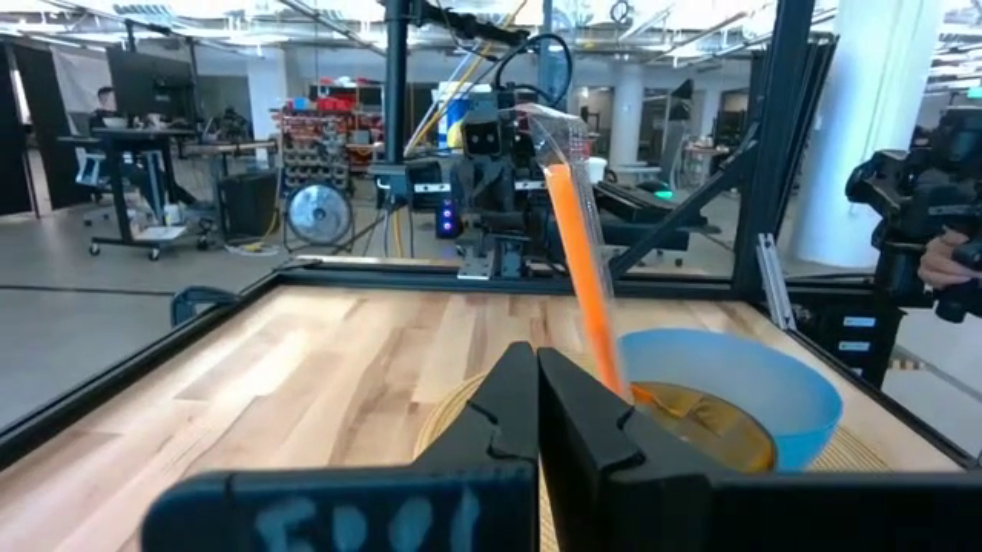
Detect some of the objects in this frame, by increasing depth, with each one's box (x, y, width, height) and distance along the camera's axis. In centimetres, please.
- round woven placemat: [414, 374, 476, 178]; 31.4 cm
- black monitor: [107, 48, 89, 73]; 335.9 cm

